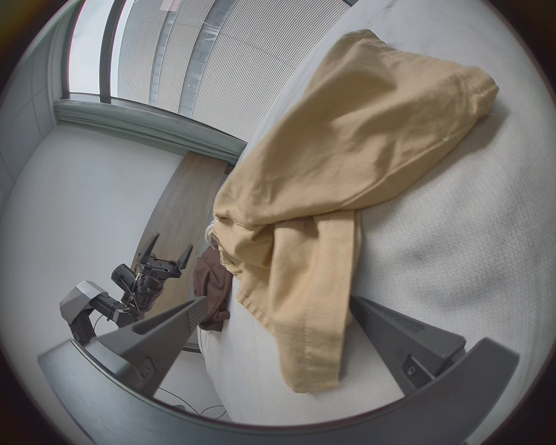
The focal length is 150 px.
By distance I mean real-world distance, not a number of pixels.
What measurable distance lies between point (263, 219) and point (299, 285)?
6.5 centimetres

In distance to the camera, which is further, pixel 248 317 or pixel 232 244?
pixel 248 317

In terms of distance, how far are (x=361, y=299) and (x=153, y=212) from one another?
1196mm

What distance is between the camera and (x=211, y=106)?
0.96 metres

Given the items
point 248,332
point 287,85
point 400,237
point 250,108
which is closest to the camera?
point 400,237

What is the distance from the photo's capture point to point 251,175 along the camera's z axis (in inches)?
5.14

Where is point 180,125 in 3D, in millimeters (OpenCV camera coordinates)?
(-785, -782, 957)

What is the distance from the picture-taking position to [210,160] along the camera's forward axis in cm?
125.0

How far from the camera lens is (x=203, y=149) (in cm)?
116.5

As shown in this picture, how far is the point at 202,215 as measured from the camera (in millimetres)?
1018

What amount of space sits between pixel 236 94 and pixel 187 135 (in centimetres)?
51.5

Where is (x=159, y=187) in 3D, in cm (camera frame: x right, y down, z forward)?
(-92.9, -28.2, 98.7)

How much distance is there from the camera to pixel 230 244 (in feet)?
0.61

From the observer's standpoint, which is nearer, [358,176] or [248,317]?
[358,176]

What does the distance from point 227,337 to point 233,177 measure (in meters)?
0.35

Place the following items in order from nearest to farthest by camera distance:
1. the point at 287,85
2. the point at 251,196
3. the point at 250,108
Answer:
the point at 251,196, the point at 287,85, the point at 250,108

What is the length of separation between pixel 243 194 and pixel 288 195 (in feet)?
0.16

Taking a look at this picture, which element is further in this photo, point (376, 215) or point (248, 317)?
point (248, 317)

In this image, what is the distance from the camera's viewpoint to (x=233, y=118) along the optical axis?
3.493 feet

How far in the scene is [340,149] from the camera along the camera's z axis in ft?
0.31

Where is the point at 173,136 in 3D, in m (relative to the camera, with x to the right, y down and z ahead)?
(-0.881, -0.734, 1.009)

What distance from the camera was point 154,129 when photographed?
917mm

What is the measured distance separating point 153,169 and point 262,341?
1.46 meters
